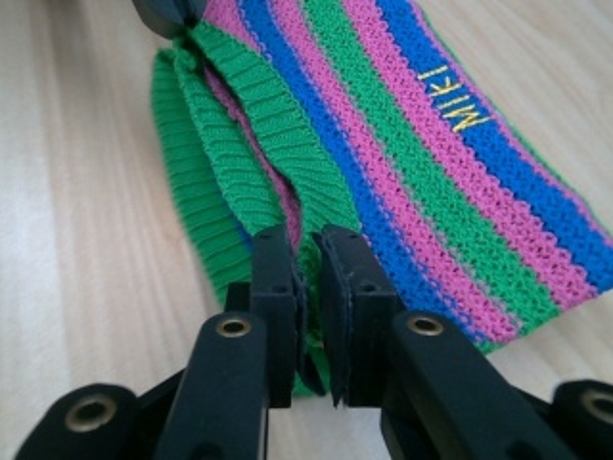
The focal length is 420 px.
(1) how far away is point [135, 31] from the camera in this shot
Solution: 18.8 cm
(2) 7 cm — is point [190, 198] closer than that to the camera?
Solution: no
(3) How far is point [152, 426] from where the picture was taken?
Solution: 5.8 cm
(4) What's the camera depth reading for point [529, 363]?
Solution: 15.3 cm
